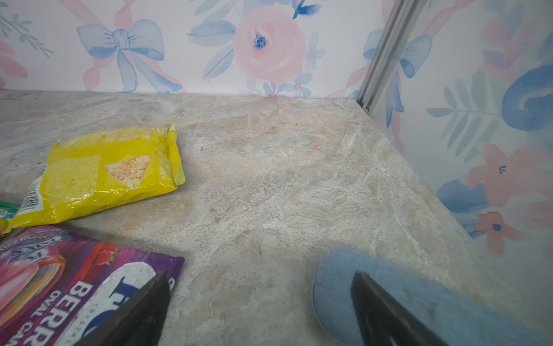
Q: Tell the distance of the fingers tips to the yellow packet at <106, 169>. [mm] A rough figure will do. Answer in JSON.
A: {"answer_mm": 191}
